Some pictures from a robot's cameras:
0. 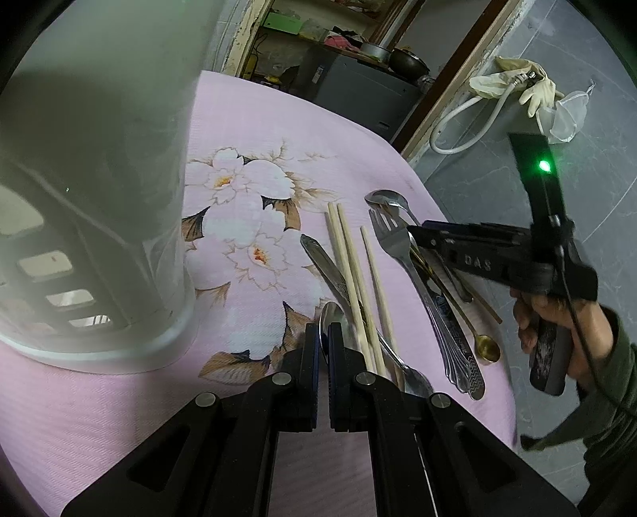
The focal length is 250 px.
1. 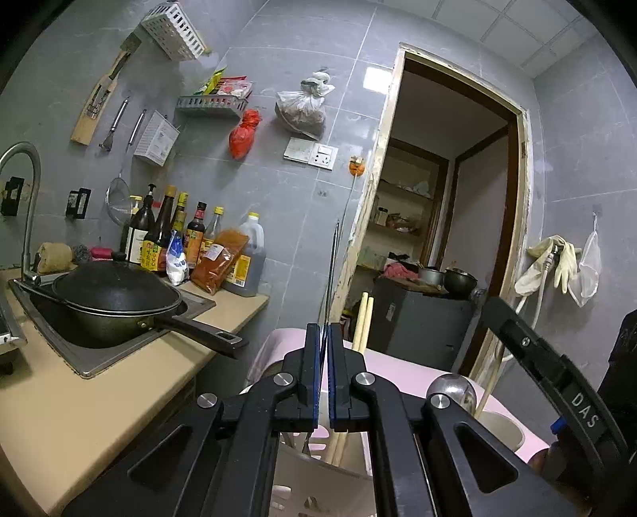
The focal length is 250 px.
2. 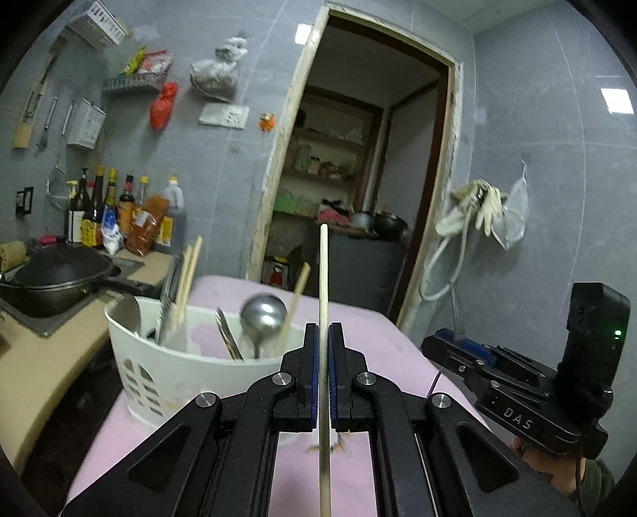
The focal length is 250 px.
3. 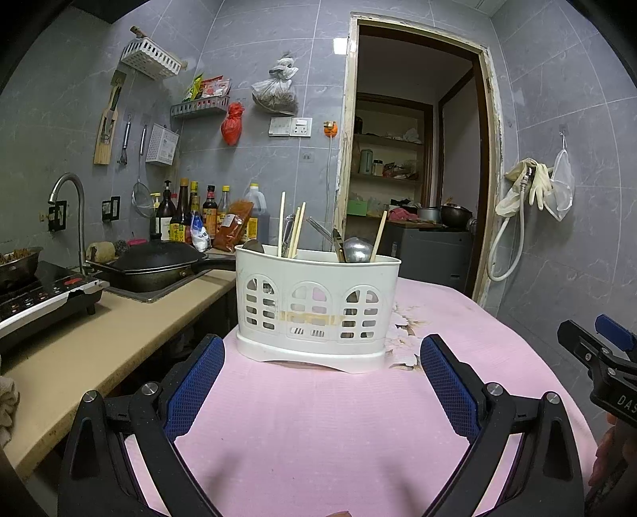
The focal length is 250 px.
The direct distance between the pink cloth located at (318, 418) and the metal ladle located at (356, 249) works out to twenty centimetres.
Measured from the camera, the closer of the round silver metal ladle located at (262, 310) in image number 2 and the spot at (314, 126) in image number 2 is the round silver metal ladle located at (262, 310) in image number 2.
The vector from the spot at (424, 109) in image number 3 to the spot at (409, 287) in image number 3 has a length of two hundred fourteen centimetres.
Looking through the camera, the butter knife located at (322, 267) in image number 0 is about sixteen centimetres away.
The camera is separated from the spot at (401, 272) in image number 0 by eighteen centimetres.
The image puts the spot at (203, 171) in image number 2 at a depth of seventy-four centimetres.
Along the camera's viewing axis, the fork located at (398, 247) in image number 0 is twenty centimetres out.
